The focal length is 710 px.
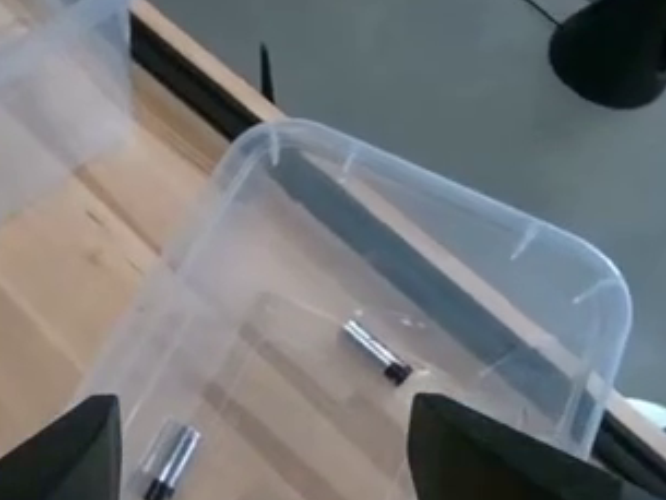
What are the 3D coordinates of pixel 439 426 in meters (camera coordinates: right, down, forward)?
(0.014, 0.023, 0.096)

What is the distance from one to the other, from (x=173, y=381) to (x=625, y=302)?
24.9cm

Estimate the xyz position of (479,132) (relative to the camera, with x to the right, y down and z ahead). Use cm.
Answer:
(30.9, -25.4, 165.8)

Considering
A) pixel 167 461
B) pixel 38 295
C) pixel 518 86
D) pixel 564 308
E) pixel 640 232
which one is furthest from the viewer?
pixel 518 86

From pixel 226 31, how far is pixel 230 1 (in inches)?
3.79

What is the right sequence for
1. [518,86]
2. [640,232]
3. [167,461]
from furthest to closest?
[518,86] → [640,232] → [167,461]

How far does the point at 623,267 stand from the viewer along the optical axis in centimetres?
156.0

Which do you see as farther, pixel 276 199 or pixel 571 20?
pixel 571 20

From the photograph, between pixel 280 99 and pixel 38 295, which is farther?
pixel 280 99

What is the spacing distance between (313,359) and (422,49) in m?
1.413

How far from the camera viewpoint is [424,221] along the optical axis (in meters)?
0.351

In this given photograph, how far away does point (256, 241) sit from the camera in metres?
0.477

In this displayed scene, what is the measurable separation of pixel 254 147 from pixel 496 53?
1.542m

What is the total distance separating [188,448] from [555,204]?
1.333 meters

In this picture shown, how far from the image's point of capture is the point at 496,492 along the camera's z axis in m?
0.082

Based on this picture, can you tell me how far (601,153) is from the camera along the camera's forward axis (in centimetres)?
167.9

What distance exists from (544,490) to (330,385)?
0.372 metres

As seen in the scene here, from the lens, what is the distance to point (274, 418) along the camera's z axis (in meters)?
0.426

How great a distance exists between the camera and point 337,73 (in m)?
1.673

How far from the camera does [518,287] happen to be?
1.168 ft

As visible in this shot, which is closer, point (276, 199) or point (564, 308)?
point (564, 308)

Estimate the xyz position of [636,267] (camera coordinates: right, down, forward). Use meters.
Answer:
(0.603, 0.041, 1.565)

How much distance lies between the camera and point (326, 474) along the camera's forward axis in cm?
41.6
